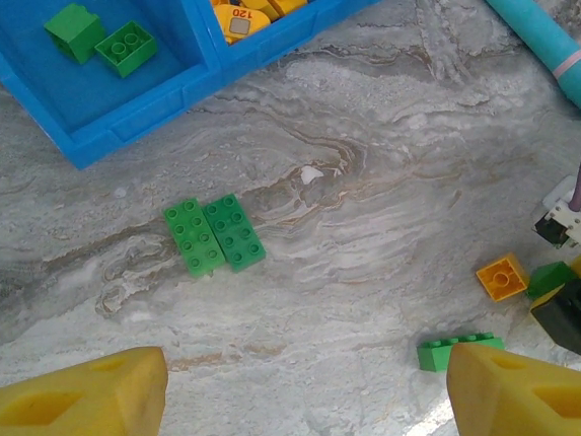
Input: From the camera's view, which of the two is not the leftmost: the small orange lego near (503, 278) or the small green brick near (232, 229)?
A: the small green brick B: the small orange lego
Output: B: the small orange lego
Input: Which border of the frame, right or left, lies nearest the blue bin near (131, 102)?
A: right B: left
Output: B: left
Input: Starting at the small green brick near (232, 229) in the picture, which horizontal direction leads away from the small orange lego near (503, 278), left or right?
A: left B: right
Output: A: left
